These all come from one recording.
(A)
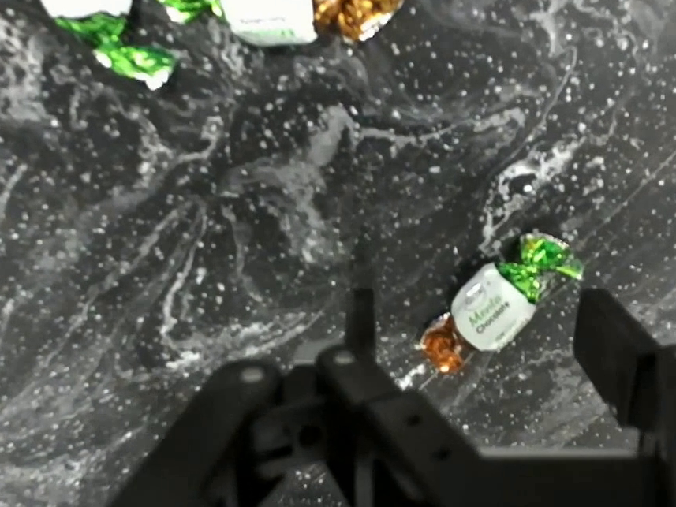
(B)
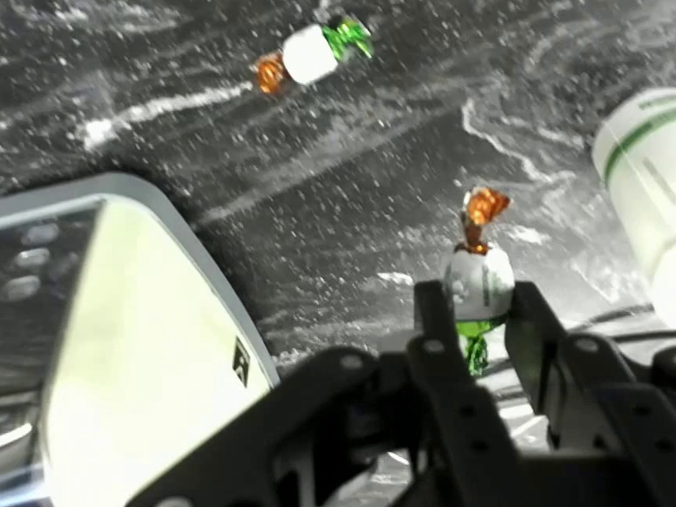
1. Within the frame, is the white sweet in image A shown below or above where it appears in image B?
Below.
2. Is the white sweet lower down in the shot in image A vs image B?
Yes.
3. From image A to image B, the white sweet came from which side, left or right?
Right.
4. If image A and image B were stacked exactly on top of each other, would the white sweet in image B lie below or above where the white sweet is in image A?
Above.
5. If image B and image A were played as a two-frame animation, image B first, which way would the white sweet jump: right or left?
Right.
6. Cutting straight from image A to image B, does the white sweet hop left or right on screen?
Left.
